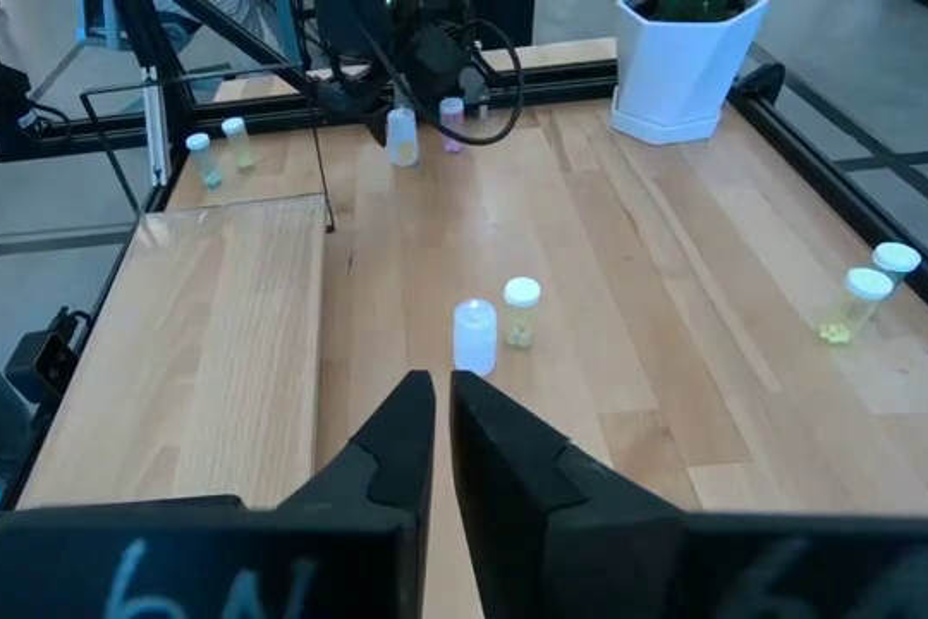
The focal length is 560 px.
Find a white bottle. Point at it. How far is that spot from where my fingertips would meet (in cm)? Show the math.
Where the fingertips would meet: at (437, 401), depth ≈ 10.9 cm
White bottle: at (476, 315), depth ≈ 41.7 cm
Ahead = object depth − fingertip depth = 41.7 − 10.9 = 30.8 cm
Right of the fingertips ≈ 5.9 cm
Down from the fingertips ≈ -1.2 cm
Straight-line distance = √(ahead² + right² + down²) = √(30.8² + 5.9² + (-1.2)²) = 31.4 cm
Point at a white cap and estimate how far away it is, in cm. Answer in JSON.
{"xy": [521, 289], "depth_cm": 43.1}
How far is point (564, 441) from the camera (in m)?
0.076
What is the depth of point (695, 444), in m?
0.393
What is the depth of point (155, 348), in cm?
45.0
